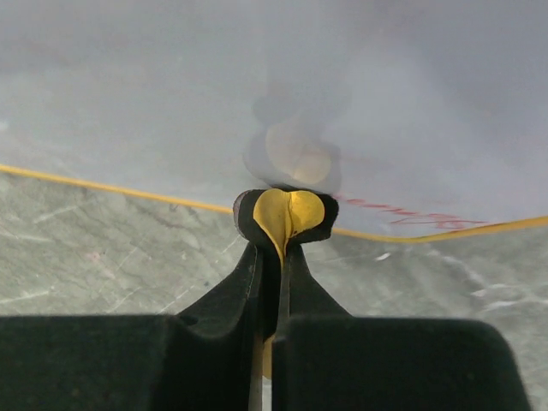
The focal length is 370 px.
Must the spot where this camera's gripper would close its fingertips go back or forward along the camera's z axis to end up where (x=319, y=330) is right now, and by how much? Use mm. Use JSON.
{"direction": "back", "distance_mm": 117}

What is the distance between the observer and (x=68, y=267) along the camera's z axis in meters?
0.244

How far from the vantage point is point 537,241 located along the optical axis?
226mm

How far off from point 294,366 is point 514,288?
0.266 m

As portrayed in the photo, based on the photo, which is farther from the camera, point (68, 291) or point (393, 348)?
point (68, 291)

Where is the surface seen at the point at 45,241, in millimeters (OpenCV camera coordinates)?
(-142, 23, 237)

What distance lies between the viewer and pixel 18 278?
248mm

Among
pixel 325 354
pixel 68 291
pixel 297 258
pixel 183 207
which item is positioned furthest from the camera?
pixel 68 291

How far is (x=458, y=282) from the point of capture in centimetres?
23.9

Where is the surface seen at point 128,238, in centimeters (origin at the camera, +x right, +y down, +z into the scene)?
(-9.0, 2.0, 23.4)

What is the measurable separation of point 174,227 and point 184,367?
198 millimetres

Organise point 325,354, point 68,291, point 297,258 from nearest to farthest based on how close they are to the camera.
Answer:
point 325,354 < point 297,258 < point 68,291

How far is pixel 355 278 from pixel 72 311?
0.632 feet

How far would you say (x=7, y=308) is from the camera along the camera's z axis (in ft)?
0.848

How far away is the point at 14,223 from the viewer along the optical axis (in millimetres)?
233

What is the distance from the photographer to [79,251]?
23.9 centimetres

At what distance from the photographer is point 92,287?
0.819ft

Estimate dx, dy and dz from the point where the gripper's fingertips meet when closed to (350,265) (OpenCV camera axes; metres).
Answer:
(0.048, 0.020, 0.087)

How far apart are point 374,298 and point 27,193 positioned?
0.225 meters

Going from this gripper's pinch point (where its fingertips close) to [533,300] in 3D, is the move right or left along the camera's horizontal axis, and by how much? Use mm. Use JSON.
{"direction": "right", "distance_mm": 176}

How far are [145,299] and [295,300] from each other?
193mm

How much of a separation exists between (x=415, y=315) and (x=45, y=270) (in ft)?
0.811

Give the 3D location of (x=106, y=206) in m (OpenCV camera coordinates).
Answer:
(-0.100, 0.001, 0.226)

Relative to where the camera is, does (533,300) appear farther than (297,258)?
Yes

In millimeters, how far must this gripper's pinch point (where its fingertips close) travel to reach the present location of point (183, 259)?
108

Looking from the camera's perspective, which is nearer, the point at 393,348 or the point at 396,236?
the point at 393,348

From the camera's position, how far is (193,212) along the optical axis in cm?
22.6
